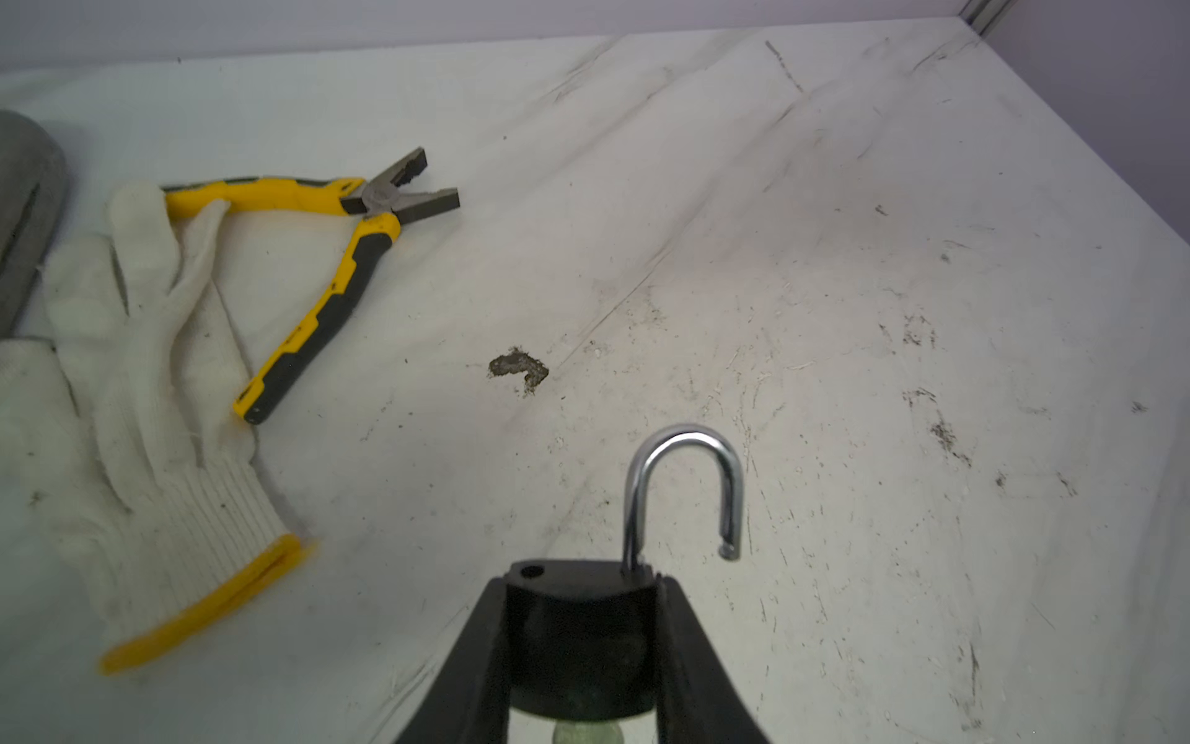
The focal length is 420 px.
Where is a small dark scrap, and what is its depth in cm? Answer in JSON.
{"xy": [514, 363], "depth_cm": 23.1}
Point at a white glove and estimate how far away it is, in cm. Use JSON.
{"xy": [150, 502], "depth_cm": 17.1}
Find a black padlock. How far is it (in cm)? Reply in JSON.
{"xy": [580, 642], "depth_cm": 8.3}
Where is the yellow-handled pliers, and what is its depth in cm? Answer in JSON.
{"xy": [374, 197], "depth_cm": 24.3}
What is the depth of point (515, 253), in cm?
26.1
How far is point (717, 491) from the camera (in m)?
0.22
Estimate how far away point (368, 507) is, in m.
0.19
